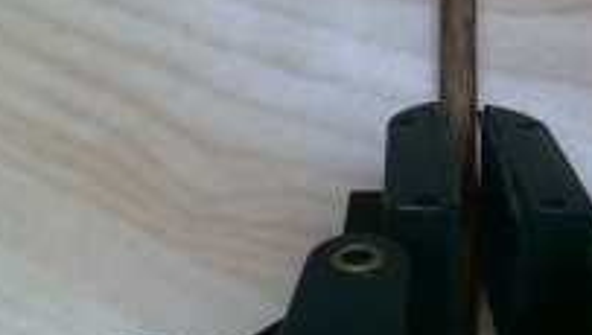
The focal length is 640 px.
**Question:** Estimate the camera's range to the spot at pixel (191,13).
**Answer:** ~0.128 m

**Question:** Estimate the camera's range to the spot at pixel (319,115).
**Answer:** ~0.118 m

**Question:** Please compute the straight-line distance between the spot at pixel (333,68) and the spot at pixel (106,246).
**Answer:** ~0.051 m

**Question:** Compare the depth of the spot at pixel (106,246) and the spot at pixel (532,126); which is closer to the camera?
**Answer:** the spot at pixel (532,126)

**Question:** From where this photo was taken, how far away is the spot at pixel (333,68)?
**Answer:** ~0.121 m

